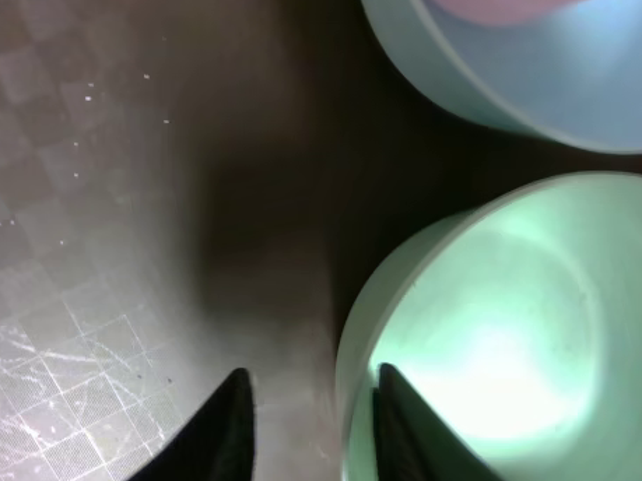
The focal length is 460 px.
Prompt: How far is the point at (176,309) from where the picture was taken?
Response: Approximately 13.1cm.

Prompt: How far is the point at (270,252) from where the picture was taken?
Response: Approximately 13.6cm.

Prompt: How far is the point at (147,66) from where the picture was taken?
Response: Approximately 12.3cm.

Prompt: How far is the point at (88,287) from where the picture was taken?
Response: Approximately 12.5cm.

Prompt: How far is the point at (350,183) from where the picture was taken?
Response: Approximately 13.9cm.

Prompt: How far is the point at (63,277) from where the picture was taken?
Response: Approximately 12.3cm.

